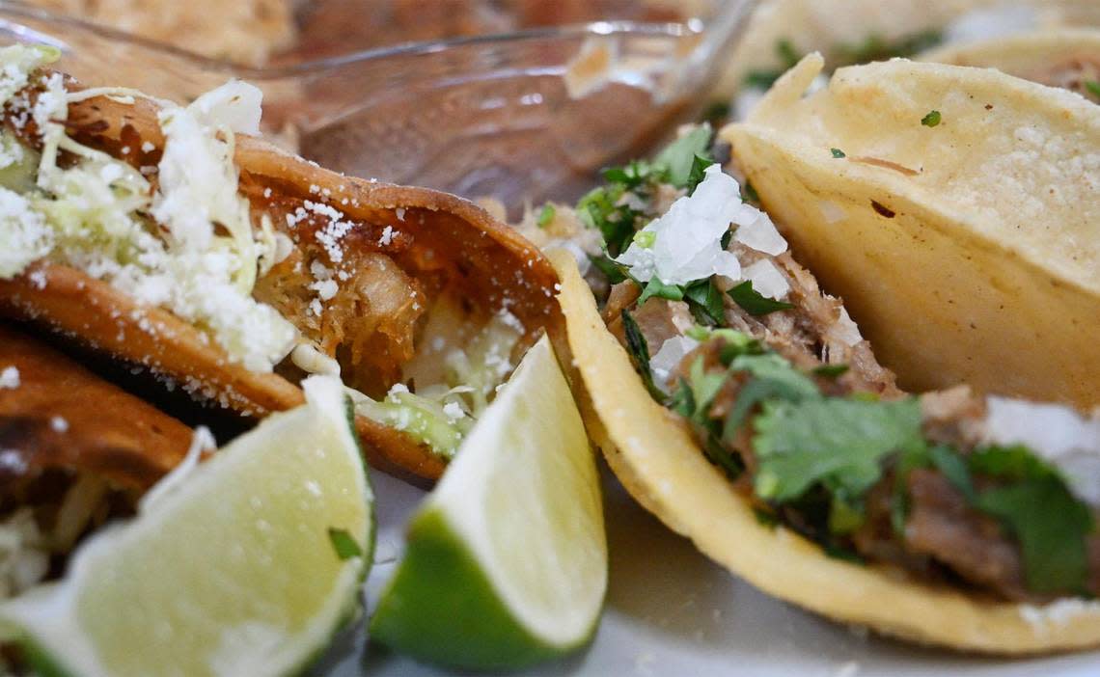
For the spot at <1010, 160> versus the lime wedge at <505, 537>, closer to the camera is the lime wedge at <505, 537>.
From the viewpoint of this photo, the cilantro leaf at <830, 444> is 0.180 metres away.
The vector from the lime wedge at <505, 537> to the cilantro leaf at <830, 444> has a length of 0.044 metres.
